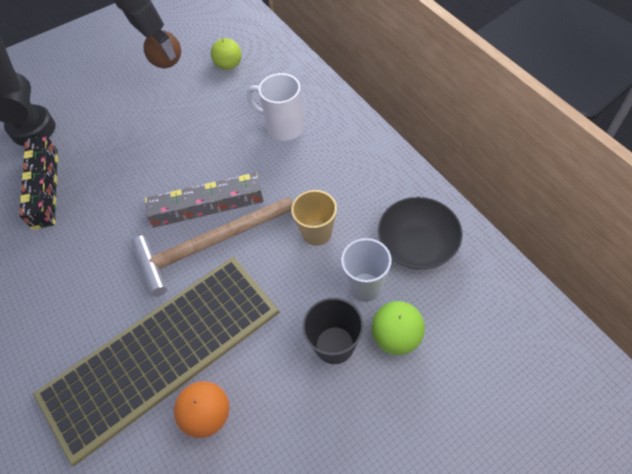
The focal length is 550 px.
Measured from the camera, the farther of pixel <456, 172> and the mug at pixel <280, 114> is pixel <456, 172>.
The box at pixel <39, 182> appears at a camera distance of 99 cm.
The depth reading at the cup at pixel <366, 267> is 89 cm.
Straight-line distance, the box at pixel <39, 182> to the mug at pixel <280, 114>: 45 cm.
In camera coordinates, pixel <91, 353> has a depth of 86 cm.
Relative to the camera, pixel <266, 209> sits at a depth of 96 cm.
